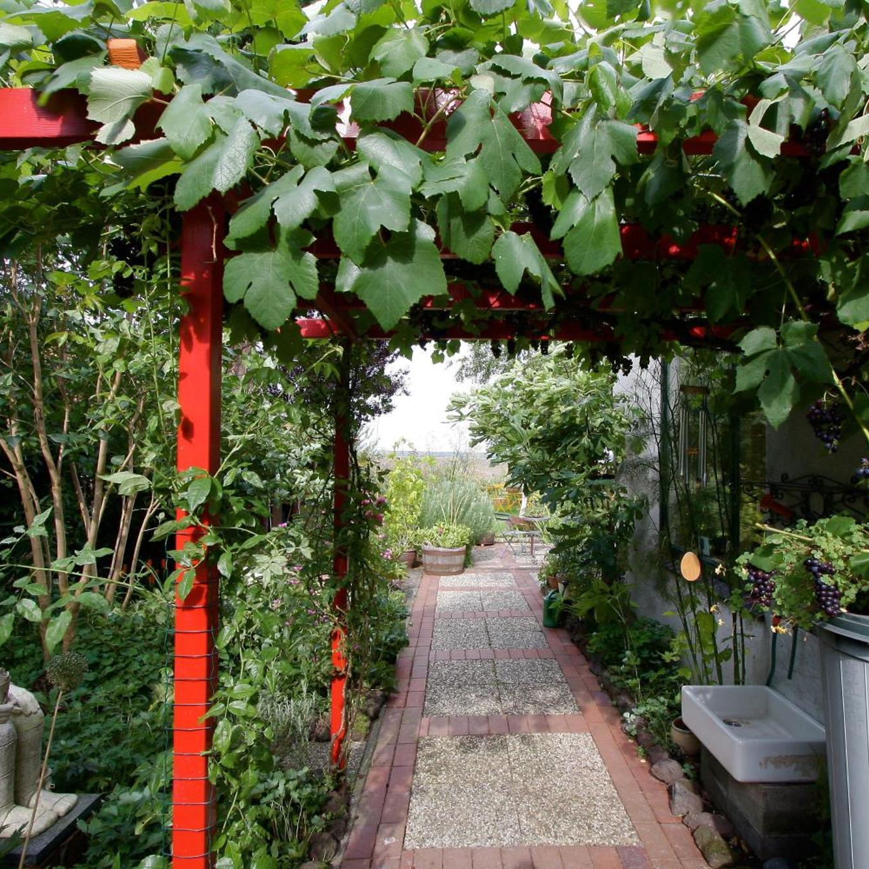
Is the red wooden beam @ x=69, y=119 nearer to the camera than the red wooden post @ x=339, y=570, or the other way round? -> The red wooden beam
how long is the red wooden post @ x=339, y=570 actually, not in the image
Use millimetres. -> 2250 mm
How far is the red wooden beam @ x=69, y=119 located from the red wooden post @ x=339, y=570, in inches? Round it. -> 109 in
